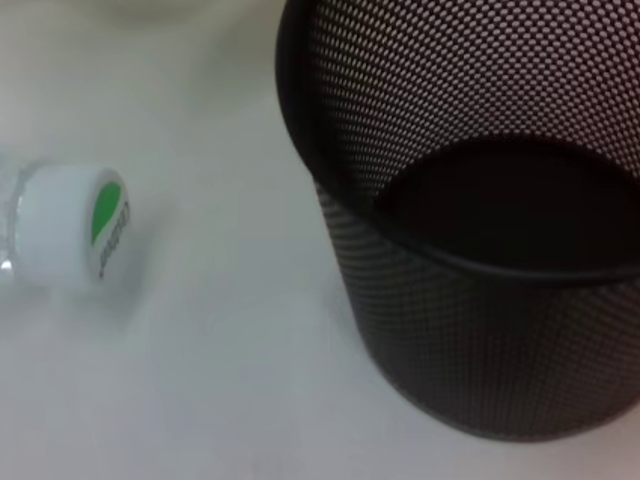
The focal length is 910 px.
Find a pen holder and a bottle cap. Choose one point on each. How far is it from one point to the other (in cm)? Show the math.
Pen holder: at (508, 229), depth ~ 23.5 cm
Bottle cap: at (82, 223), depth ~ 21.9 cm
Offset in the image plane ~ 10.7 cm
Depth offset = 23.5 - 21.9 = 1.6 cm
Straight-line distance = sqrt(offset in the image plane**2 + depth offset**2) = sqrt(10.7**2 + 1.6**2) = 10.8 cm
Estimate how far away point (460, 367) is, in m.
0.177
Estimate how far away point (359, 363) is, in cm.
23.1
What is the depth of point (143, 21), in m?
0.299
